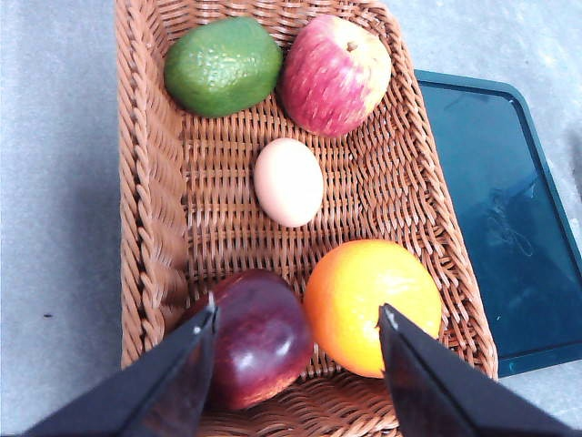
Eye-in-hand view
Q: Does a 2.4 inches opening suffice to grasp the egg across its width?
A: yes
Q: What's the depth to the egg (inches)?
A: 10.0 inches
